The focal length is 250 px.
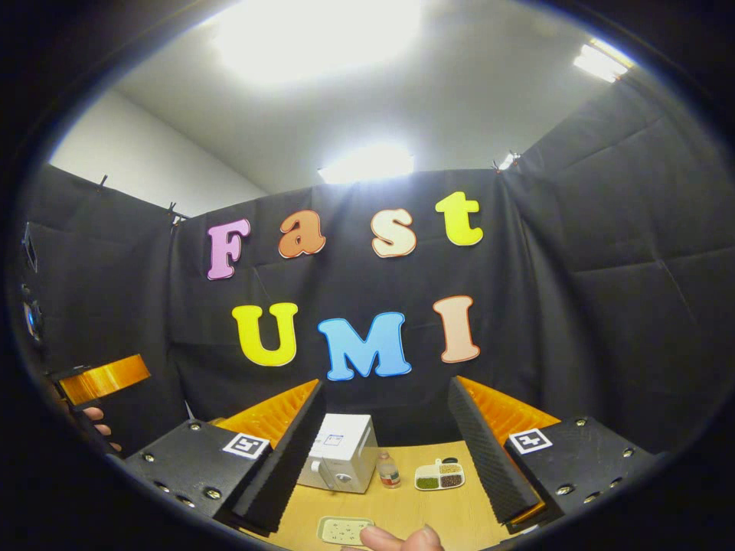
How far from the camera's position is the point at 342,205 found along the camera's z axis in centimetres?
103.5

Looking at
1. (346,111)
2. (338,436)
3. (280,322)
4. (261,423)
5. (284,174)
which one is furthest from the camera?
(284,174)

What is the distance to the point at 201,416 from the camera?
845mm

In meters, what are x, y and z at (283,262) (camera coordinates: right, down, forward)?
(-0.354, -0.065, 0.989)

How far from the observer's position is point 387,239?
0.994m

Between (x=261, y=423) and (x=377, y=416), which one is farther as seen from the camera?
(x=377, y=416)

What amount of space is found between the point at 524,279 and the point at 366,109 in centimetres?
203.1

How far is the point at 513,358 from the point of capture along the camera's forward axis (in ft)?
2.552

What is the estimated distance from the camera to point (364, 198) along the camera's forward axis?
1.055 metres

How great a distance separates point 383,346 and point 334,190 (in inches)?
31.42

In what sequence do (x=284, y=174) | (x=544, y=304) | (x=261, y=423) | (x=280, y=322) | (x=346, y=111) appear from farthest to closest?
(x=284, y=174) → (x=346, y=111) → (x=280, y=322) → (x=544, y=304) → (x=261, y=423)

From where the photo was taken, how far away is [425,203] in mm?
1035

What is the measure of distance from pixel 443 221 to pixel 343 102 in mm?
1637

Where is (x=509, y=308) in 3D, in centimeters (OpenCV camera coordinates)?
(56.2, 14.8, 84.5)

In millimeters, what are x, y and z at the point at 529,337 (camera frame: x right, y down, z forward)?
(630, 275, 775)

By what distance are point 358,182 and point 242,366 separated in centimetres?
109.6

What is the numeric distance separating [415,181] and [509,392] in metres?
1.134

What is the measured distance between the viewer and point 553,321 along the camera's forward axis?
0.684 m

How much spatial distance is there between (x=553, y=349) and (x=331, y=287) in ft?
2.929

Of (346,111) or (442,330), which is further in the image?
(346,111)

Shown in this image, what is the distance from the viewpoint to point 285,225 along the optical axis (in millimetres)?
1022

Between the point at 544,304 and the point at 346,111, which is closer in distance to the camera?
the point at 544,304

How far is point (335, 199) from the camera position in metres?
1.047
